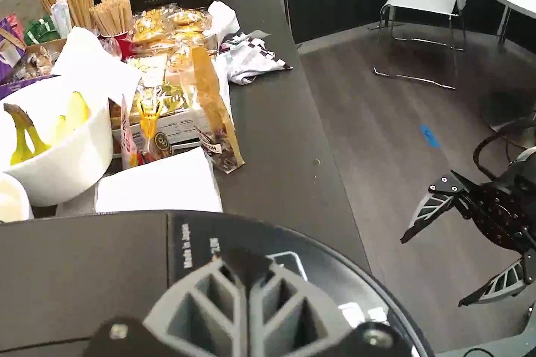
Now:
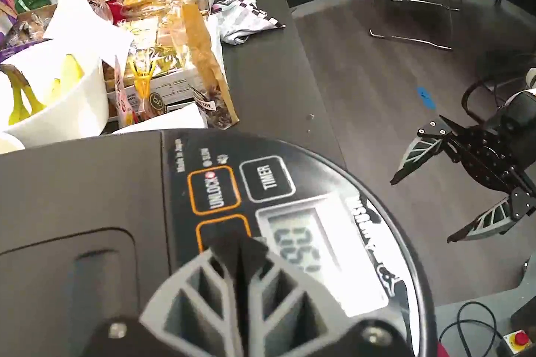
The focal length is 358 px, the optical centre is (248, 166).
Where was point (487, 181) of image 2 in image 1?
[498, 239]
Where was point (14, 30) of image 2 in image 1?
[22, 63]
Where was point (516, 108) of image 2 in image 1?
[531, 169]
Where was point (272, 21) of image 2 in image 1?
[280, 62]
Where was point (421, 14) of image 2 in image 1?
[425, 53]
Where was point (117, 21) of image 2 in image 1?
[125, 57]
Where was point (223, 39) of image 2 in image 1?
[231, 79]
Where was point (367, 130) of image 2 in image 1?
[371, 168]
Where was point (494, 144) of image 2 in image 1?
[507, 203]
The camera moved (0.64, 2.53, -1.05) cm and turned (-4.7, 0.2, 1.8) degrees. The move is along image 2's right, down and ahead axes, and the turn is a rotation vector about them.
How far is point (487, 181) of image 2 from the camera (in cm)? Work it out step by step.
In image 1: (498, 239)
Lens distortion: too large to triangulate
Estimated depth ≈ 40.1 cm
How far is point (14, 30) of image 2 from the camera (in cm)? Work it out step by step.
In image 1: (22, 63)
Lens distortion: too large to triangulate
Estimated depth ≈ 66.8 cm
